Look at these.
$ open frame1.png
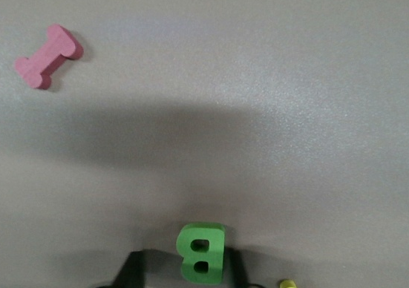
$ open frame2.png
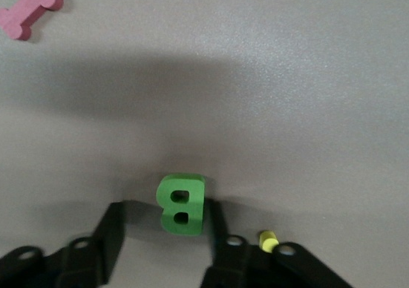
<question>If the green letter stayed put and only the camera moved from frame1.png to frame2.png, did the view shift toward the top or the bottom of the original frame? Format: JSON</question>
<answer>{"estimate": "the bottom"}</answer>
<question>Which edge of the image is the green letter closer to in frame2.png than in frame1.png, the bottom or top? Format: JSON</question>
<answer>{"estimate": "top"}</answer>
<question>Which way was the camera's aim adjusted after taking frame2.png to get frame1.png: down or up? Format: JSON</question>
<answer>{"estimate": "up"}</answer>
